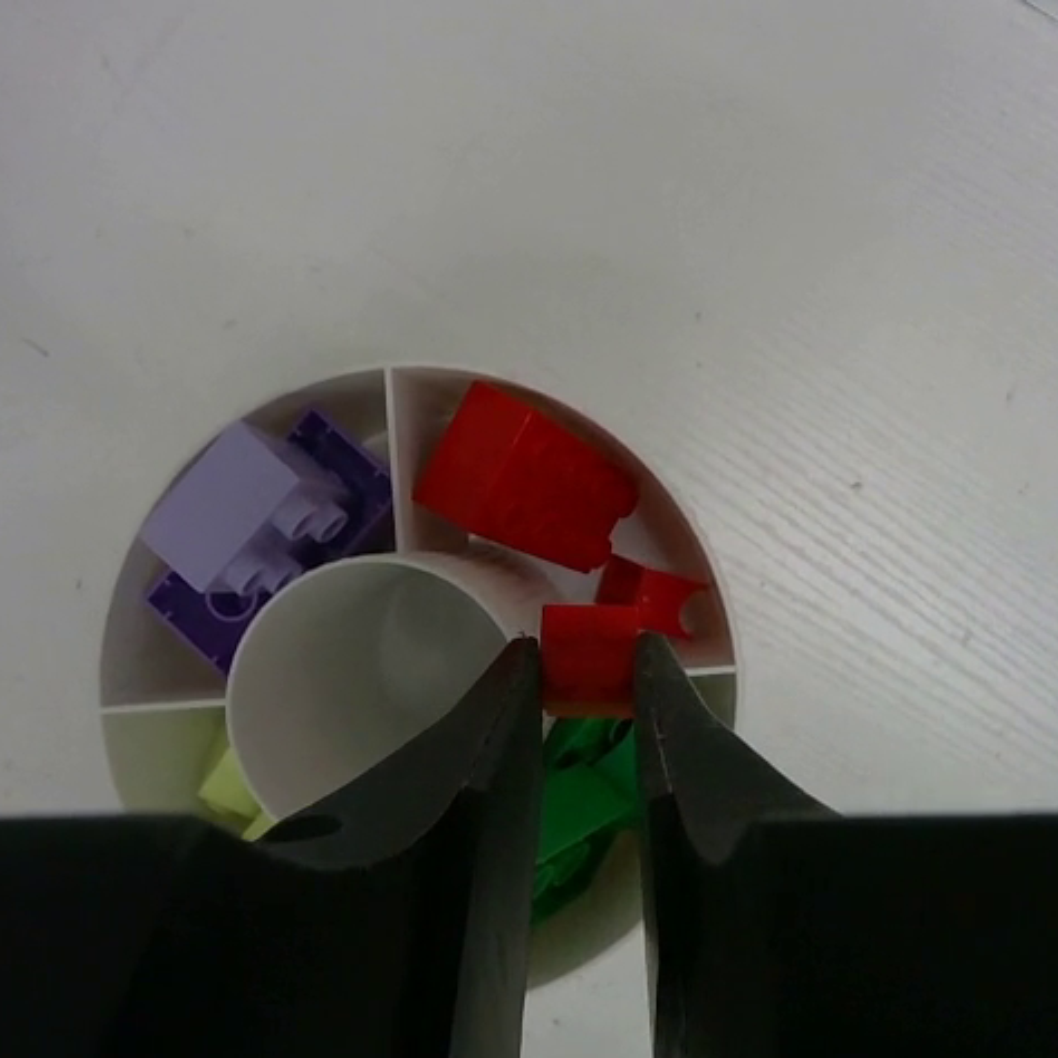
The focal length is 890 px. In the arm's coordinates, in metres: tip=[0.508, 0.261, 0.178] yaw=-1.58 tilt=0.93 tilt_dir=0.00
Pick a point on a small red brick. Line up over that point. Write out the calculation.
Small red brick: at (590, 652)
Spot straight below the gripper: (591, 655)
Gap right in the picture ≈ 0.000 m
Gap up in the picture ≈ 0.001 m
Picture right, in the arm's axes = (cos(yaw), sin(yaw)) = (cos(-1.58), sin(-1.58)) = (-0.009, -1.000)
Picture up, in the arm's axes = (-sin(yaw), cos(yaw)) = (1.000, -0.009)
Move = gap right × picture right + gap up × picture up = 0.000 × (-0.009, -1.000) + 0.001 × (1.000, -0.009) = (0.001, 0.000) m
Target = tip + move = (0.508, 0.261) + (0.001, 0.000) = (0.509, 0.261) m
Distance to move = √(0.001² + 0.000²) = 0.001 m
Lined up to begin with (within 0.02 m)? 0.001 < 0.02, so yes
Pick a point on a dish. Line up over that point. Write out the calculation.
Dish: at (128, 648)
Spot straight below the gripper: (591, 655)
Gap right in the picture ≈ -0.111 m
Gap up in the picture ≈ -0.001 m
Picture right, in the arm's axes = (cos(yaw), sin(yaw)) = (cos(-1.58), sin(-1.58)) = (-0.009, -1.000)
Picture up, in the arm's axes = (-sin(yaw), cos(yaw)) = (1.000, -0.009)
Move = gap right × picture right + gap up × picture up = -0.111 × (-0.009, -1.000) + (-0.001) × (1.000, -0.009) = (0.000, 0.111) m
Target = tip + move = (0.508, 0.261) + (0.000, 0.111) = (0.508, 0.372) m
Distance to move = √(0.000² + 0.111²) = 0.111 m
Lined up to begin with (within 0.02 m)? 0.111 ≥ 0.02, so no
